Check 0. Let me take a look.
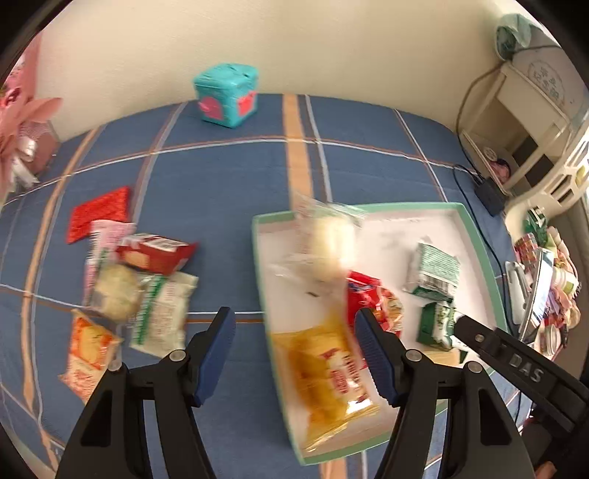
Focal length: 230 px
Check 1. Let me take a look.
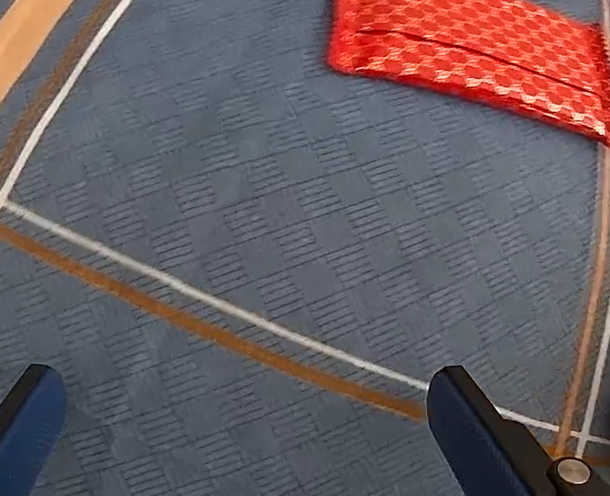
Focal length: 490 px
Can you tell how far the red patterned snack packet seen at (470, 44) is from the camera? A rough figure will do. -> 15 centimeters
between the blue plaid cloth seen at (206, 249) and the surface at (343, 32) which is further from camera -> the surface at (343, 32)
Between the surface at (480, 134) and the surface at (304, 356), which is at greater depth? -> the surface at (480, 134)
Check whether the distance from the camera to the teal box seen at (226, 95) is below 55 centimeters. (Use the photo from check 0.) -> yep
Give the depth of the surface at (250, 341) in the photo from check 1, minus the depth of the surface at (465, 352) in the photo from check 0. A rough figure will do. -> -5 centimeters
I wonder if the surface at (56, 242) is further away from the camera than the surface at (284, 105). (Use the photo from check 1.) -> nope
